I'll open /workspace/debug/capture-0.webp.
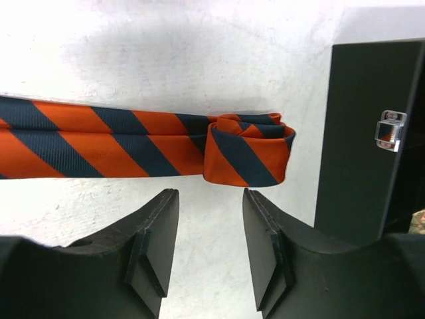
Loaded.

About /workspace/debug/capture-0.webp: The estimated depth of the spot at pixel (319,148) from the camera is 0.272 m.
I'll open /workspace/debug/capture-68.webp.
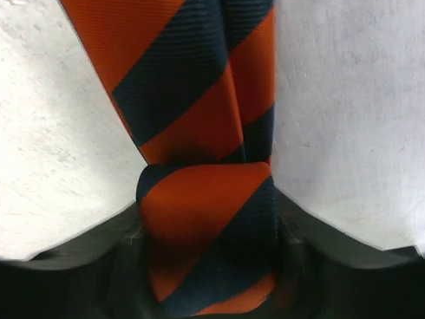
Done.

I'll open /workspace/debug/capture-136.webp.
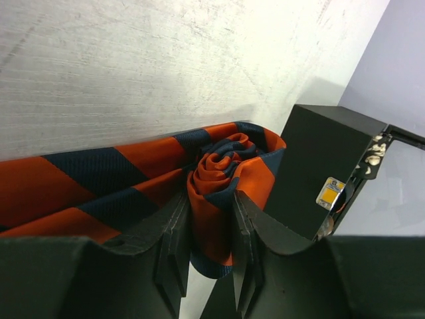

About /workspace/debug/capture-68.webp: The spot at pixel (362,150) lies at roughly 0.129 m from the camera.
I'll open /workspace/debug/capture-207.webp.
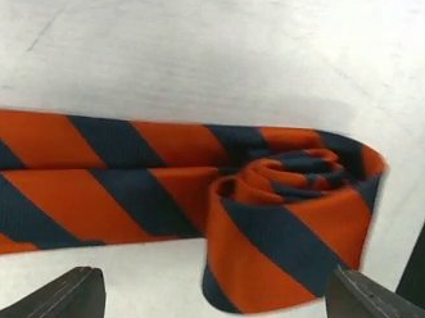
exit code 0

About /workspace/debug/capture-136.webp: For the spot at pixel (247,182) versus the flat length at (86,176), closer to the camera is the flat length at (86,176).
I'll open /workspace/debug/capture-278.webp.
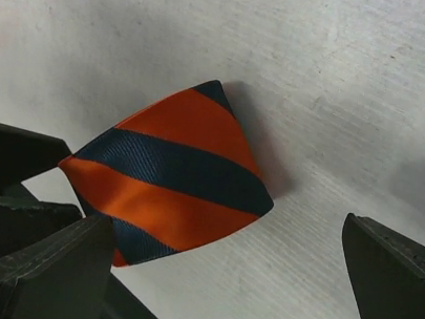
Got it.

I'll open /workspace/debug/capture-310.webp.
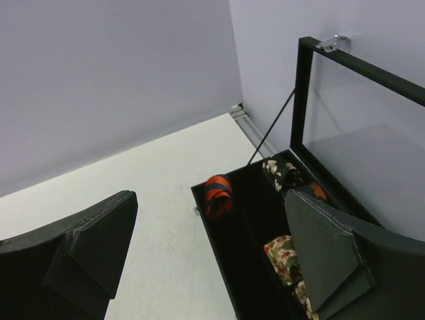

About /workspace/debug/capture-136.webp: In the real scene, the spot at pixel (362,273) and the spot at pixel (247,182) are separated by 0.115 m, point to point.
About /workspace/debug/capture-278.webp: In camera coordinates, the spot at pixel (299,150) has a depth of 0.188 m.
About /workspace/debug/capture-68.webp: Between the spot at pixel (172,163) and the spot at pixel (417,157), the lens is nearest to the spot at pixel (172,163).
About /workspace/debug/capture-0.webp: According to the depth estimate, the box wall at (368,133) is 0.218 m from the camera.
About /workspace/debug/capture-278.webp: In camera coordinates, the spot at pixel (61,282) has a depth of 0.104 m.
